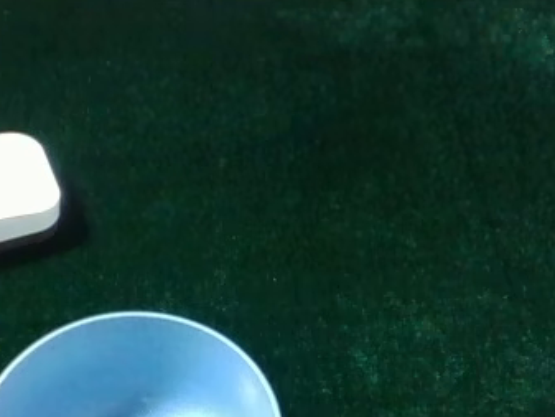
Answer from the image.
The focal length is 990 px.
What is the distance between the camera and the spot at <404, 363>, in metres? Just the number. Answer: 0.461
What is the distance between the camera and the spot at <307, 203>, in metres? Just the number. Answer: 0.532
What is the distance between the camera and the spot at <295, 396>, in metres? Just the number. Answer: 0.444
What is the distance between the camera and the spot at <9, 20>, in metres? Just the number. Answer: 0.636
What is the distance between the camera and the spot at <509, 104>, in metres? Just the number. Answer: 0.597
What is the distance between the camera and the spot at <353, 10>, in metres? Just the number. Answer: 0.660
Distance from the spot at <353, 10> to the spot at <9, 20>, in metres? Just the number. Answer: 0.223
Estimate the distance between the camera and the spot at <228, 177>. Use metres. Just the number. Answer: 0.543
